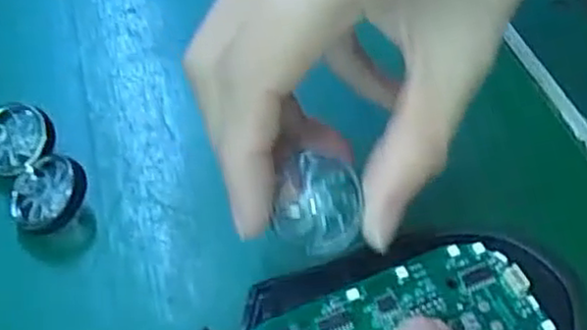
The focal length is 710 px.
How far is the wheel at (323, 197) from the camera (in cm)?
19.2
